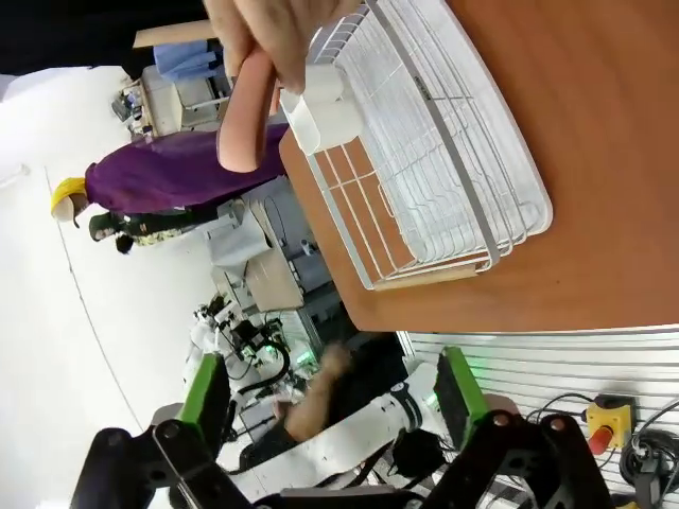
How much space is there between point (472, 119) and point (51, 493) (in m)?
5.379

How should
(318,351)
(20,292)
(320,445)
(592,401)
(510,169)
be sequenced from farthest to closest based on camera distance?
(20,292) > (318,351) > (320,445) > (592,401) > (510,169)

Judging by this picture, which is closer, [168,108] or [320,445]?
[320,445]

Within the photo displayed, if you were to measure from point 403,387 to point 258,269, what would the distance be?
5.415 feet

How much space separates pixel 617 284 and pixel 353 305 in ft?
2.454

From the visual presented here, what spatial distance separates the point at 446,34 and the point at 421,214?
32.0cm

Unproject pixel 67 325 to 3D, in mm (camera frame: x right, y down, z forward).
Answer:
(-3259, 769, 3742)

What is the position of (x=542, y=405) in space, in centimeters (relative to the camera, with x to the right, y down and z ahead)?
(41.7, 29.9, 67.8)

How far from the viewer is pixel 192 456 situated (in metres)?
0.097

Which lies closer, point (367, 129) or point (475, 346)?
point (367, 129)

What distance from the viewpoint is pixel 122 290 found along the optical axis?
415.3 centimetres

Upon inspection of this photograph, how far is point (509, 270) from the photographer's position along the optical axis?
21.53 inches

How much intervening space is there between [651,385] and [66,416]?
5069 mm

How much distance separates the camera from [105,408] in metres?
3.734

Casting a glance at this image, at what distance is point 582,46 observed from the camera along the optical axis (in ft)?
1.031

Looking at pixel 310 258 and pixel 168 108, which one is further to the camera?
pixel 168 108

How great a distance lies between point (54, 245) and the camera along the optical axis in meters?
3.830

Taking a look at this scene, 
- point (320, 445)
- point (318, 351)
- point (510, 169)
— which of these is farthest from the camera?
point (318, 351)

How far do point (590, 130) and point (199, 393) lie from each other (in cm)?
44.9

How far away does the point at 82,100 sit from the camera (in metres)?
3.626

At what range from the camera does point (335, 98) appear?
2.085ft

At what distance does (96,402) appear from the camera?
370.0 cm

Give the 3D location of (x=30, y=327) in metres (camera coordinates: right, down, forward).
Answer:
(-3.701, 0.794, 3.473)
